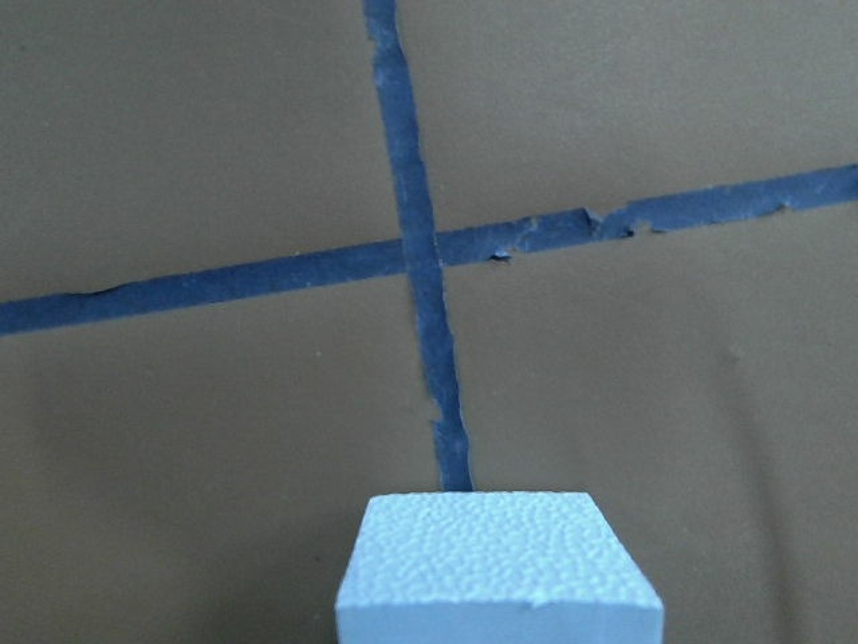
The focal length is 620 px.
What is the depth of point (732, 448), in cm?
16.9
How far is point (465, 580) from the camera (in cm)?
12.0
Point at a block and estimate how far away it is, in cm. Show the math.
Pixel: (448, 566)
Opposite edges: (347, 568), (637, 568)
Size in the image = 637 - 347 = 290 px
Physical size ~ 5.8 cm
Depth = focal length * physical size / size in the image = 620 * 5.8 / 290 = 12.4 cm
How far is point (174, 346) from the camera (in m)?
0.18
